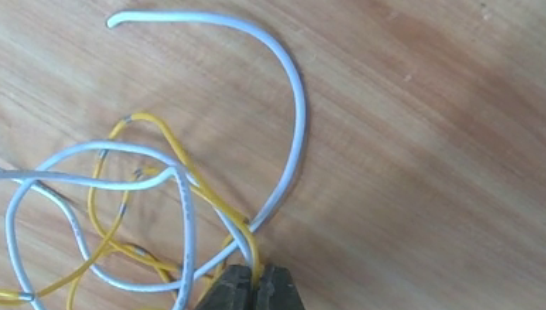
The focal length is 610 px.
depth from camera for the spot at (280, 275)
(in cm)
Maybe 13.4 centimeters.
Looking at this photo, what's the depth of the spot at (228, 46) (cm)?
Roughly 12.7 centimeters from the viewpoint.
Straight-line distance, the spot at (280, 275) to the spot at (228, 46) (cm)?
5.1 centimeters or so.
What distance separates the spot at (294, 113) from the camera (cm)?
12.9 centimeters, roughly.
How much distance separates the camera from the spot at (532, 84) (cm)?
I'd estimate 11.1 centimeters.
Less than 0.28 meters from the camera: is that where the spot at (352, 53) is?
Yes.
